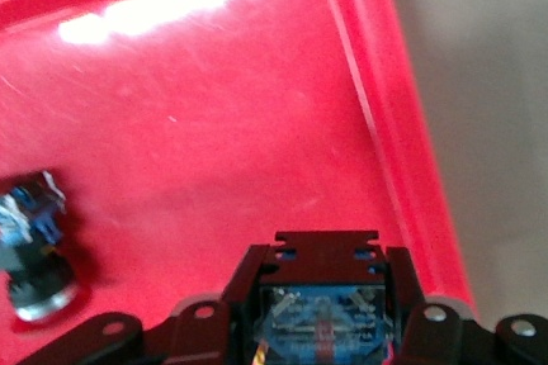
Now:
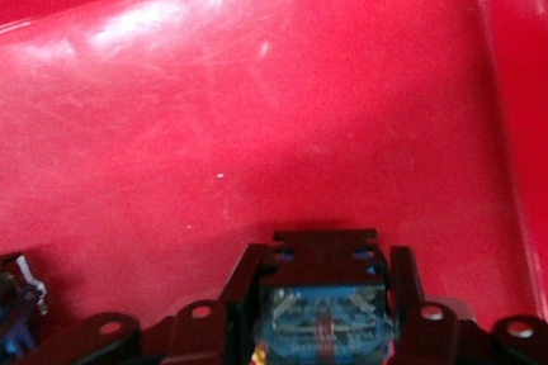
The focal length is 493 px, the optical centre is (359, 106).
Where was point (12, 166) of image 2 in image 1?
[41, 112]
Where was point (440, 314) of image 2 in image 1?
on the gripper
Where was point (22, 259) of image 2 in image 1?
[47, 173]
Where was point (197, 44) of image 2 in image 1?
[155, 36]
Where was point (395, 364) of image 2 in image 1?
on the gripper
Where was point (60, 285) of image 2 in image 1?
[71, 194]
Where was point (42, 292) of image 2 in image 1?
[60, 197]
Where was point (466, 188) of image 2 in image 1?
[338, 137]
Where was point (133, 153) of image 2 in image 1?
[117, 106]
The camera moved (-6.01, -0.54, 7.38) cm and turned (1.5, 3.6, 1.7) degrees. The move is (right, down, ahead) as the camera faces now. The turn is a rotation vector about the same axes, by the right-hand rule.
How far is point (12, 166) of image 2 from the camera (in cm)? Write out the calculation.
Match in image 1: (41, 112)
Lens distortion: small
Corrected for the turn = (41, 112) rotated by (-1.5, -3.6, -1.7) degrees = (-5, 136)
Parallax in y = 136 − 166 = -30 px
Pixels from centre = 136 − 106 = 30 px
Depth = (focal length × move down − pixels from centre × move ahead) / parallax = (493 × (-0.54) − 30 × 7.38) / (-30) = (-266.22 − 221.4) / (-30) = -487.62 / (-30) = 16.3 cm
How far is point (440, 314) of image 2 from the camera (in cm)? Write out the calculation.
Match in image 1: it moves with the camera, so can't triangulate
Depth by eye ≈ 11.6 cm
